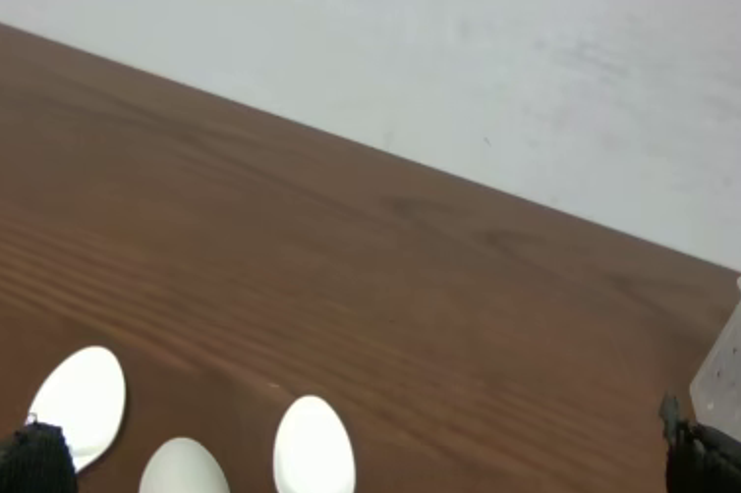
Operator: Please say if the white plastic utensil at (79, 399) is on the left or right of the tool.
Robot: left
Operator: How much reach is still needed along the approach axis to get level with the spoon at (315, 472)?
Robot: 5.3 in
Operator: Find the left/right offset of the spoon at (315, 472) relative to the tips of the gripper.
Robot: 0.8 in left
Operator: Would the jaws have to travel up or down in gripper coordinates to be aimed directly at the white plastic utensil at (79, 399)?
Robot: down
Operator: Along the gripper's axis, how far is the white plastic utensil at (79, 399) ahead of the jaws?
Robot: 5.8 in
